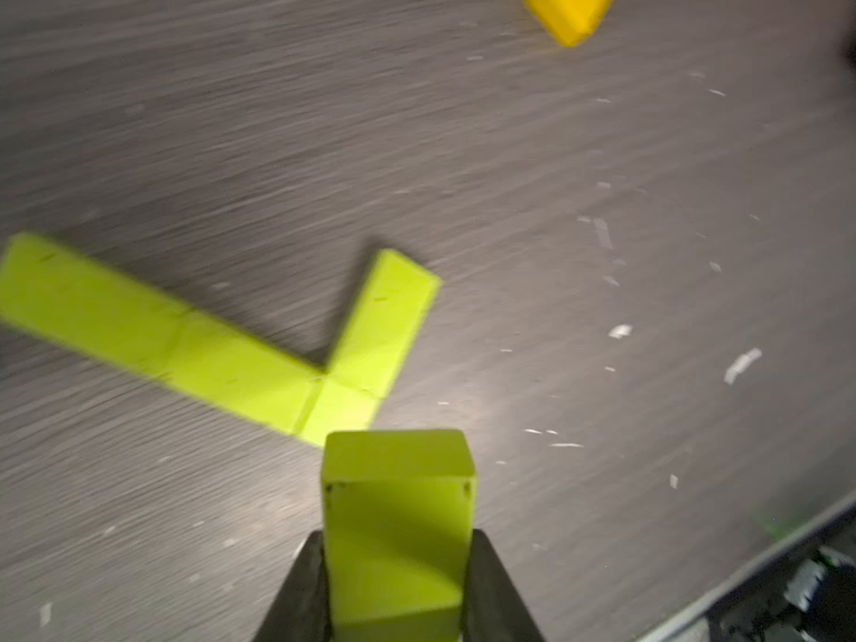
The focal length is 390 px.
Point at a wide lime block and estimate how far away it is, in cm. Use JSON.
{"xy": [397, 478], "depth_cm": 7.1}
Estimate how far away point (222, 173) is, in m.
0.17
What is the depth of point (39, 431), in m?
0.16
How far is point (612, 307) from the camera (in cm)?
23.4
